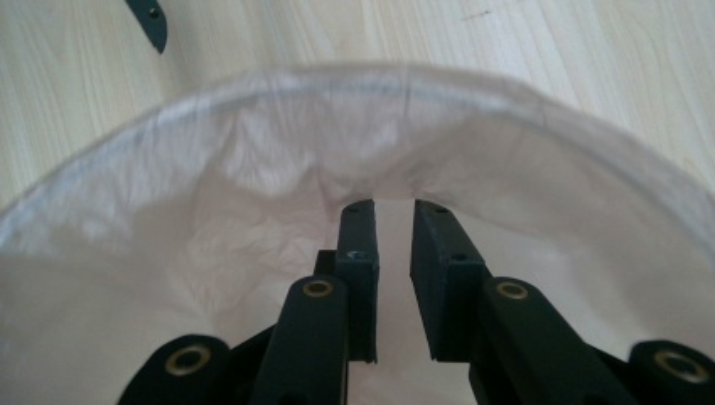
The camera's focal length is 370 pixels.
The spot at 100,135: more than 400 millimetres from the lens or not? no
Compute the depth of the spot at 85,64 in camera coordinates. Answer in a sentence. From the viewpoint of this photo, the spot at 85,64 is 230 millimetres away.
What's the distance to the spot at 592,287 from the camera position? Answer in a sentence. Looking through the camera, the spot at 592,287 is about 225 millimetres away.
Camera distance of the spot at 629,22? Answer in a sentence. The camera is separated from the spot at 629,22 by 226 millimetres.
